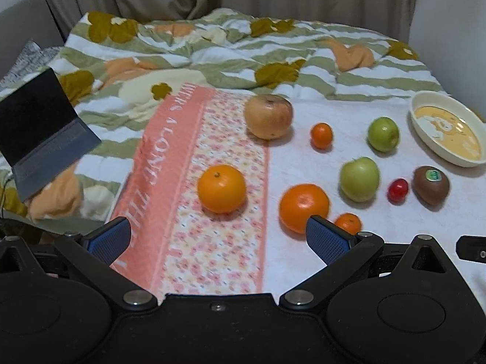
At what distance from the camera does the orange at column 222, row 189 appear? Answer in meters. about 0.302 meters
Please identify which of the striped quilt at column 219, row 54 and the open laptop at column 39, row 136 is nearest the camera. the open laptop
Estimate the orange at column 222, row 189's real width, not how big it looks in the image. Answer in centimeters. about 5.7 centimeters
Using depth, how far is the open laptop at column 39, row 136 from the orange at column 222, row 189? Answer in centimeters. about 75.3 centimeters
